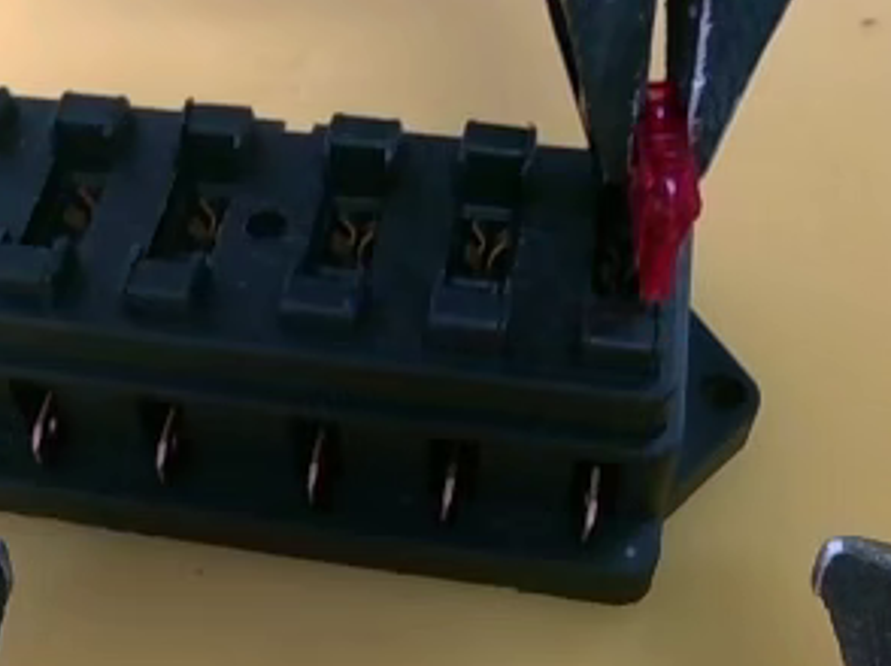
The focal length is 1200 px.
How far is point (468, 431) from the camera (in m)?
0.12
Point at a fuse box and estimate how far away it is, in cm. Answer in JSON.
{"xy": [286, 337], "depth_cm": 11.8}
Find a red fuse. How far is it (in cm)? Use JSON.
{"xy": [656, 222], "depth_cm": 10.7}
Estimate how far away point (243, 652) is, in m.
0.12
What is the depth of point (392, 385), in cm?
11.7
